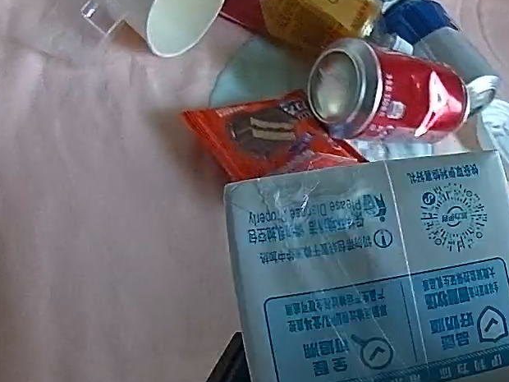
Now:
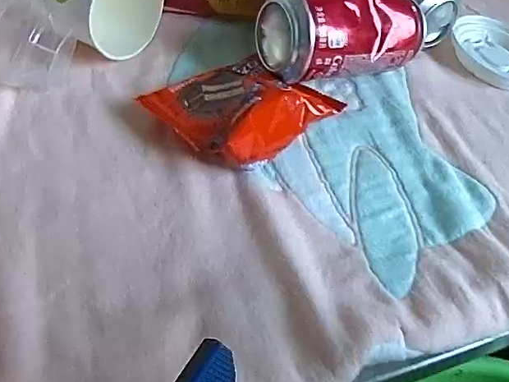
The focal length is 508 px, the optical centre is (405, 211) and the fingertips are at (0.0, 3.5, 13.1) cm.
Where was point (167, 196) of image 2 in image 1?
[200, 234]
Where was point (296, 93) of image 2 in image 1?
[341, 151]
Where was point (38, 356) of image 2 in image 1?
out of view
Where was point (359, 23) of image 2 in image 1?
[417, 98]
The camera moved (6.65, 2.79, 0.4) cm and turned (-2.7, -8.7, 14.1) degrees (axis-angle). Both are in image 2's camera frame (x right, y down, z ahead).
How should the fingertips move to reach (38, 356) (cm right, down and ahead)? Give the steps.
In image 1: out of view, so can't triangulate
Depth ≈ 17.2 cm
Right of the camera ≈ -16.1 cm
Down from the camera ≈ 6.4 cm
Offset = (right, down, depth) − fingertips = (-16.1, 6.4, 17.2) − (0.0, 3.5, 13.1) = (-16.1, 2.9, 4.1) cm
If I closed now, would that point be between the fingertips? no
